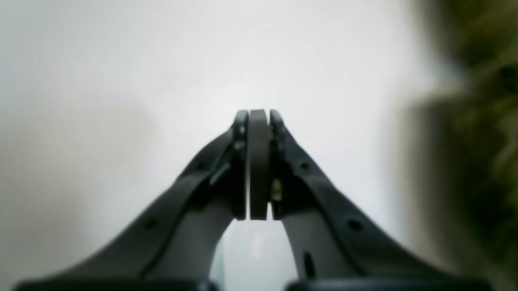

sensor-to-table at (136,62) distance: 15.2 centimetres
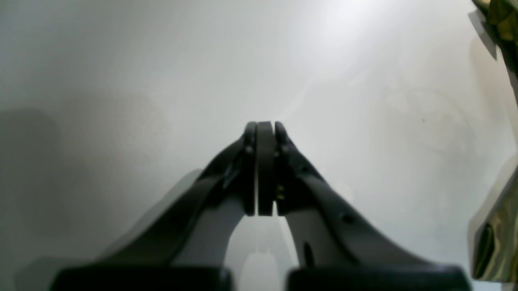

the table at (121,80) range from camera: 17.0 centimetres
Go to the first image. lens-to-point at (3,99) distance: 13.1 centimetres
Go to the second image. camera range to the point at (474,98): 25.5 centimetres
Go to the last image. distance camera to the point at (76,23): 17.3 centimetres
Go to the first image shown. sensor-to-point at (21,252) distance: 12.1 centimetres
